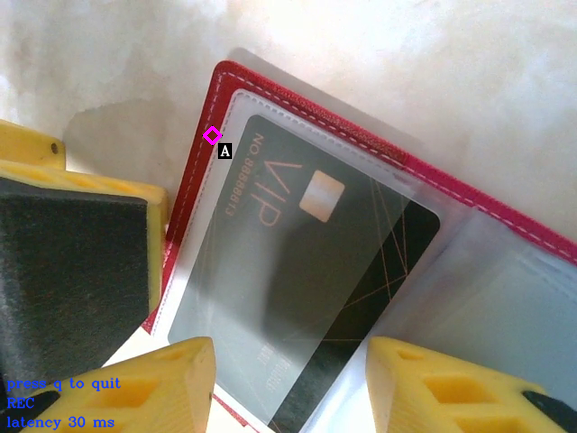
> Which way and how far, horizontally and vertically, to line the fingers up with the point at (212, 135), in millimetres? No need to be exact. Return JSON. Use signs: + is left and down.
{"left_mm": 24, "down_mm": -48}
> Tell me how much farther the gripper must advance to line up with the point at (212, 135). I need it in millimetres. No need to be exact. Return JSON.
{"estimate_mm": 42}
